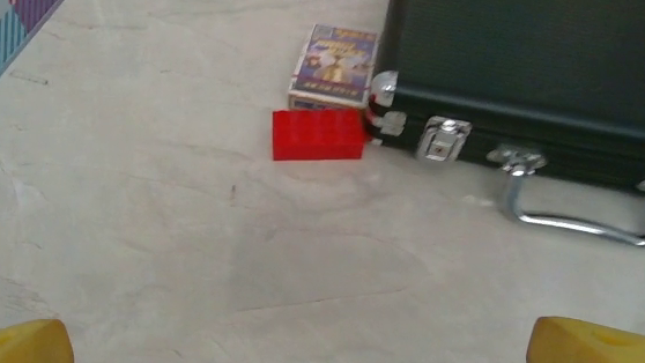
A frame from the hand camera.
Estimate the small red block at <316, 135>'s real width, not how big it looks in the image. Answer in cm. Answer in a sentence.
Edge to edge, the small red block at <316, 135> spans 4 cm.
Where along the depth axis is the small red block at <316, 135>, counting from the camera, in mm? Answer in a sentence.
The small red block at <316, 135> appears at a camera distance of 315 mm.
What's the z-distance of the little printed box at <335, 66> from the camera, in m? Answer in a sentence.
The little printed box at <335, 66> appears at a camera distance of 0.36 m.
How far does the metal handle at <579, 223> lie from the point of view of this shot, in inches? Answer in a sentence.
The depth of the metal handle at <579, 223> is 11 in.
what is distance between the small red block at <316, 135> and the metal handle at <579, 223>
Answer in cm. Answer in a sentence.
The small red block at <316, 135> and the metal handle at <579, 223> sit about 18 cm from each other.
